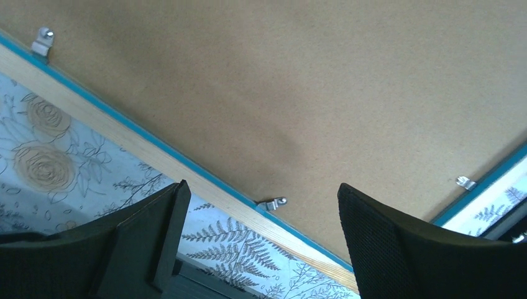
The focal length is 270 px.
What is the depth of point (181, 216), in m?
0.138
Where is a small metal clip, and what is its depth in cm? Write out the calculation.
Location: (41, 46)
Opposite edges: (38, 55), (48, 28)
Span in pixels = √((48 - 38)² + (55 - 28)²) = 29 px
Real span ≈ 1.6 cm
Depth = focal length × real span / span in pixels = 270 × 1.6 / 29 = 14.9 cm
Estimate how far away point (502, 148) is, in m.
0.201
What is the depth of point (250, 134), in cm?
17.9
